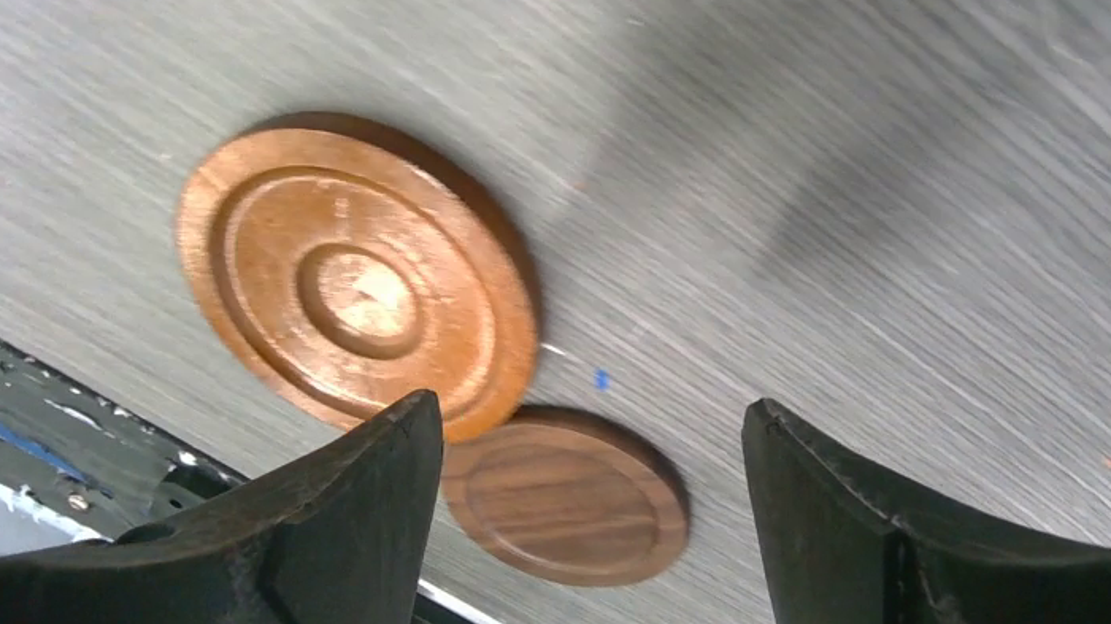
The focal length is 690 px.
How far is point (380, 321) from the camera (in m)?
0.204
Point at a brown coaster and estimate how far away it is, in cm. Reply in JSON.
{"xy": [357, 264], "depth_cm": 19.3}
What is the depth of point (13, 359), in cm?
27.1
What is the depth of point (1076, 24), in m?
0.127
